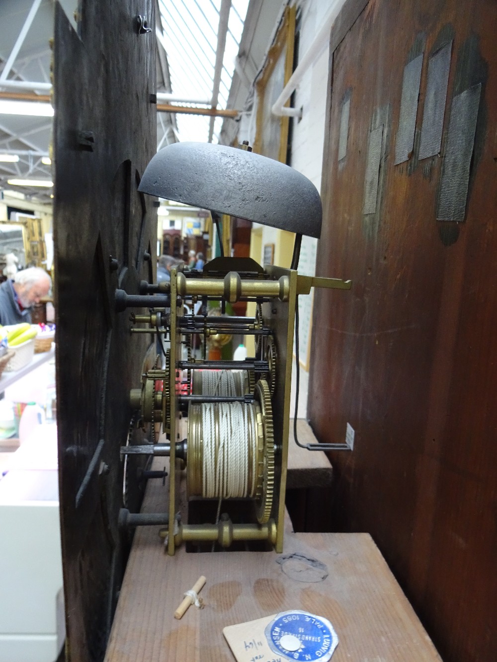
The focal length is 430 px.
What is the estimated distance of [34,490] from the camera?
4.95 feet

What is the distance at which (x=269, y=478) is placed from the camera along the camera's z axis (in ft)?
3.22

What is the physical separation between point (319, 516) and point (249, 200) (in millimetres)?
1331

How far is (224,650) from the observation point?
78 centimetres

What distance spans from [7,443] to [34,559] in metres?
0.99

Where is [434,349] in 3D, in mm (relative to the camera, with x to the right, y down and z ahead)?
(415, 41, 958)

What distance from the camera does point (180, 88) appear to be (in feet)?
21.0

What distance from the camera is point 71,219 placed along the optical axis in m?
0.67

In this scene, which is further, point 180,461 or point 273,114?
point 273,114

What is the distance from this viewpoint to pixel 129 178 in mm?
1193

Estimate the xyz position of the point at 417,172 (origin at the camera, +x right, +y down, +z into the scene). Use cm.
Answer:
(41, -39, 105)

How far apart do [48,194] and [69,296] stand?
55.4 ft

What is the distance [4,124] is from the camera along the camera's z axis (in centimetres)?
743

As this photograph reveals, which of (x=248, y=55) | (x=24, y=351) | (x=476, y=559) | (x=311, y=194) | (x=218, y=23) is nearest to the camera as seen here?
(x=476, y=559)

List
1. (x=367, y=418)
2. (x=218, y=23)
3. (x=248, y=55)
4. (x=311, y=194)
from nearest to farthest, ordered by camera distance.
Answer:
(x=311, y=194) < (x=367, y=418) < (x=218, y=23) < (x=248, y=55)

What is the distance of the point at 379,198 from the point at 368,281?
25 centimetres

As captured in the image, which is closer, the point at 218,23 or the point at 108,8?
the point at 108,8

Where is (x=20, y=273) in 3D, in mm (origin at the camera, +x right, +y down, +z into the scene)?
(-2093, -528, 3932)

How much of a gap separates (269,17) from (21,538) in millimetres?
3825

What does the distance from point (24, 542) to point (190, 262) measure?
8996 millimetres

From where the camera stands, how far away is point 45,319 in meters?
5.65

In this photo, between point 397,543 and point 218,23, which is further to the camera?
point 218,23

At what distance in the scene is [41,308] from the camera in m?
5.63
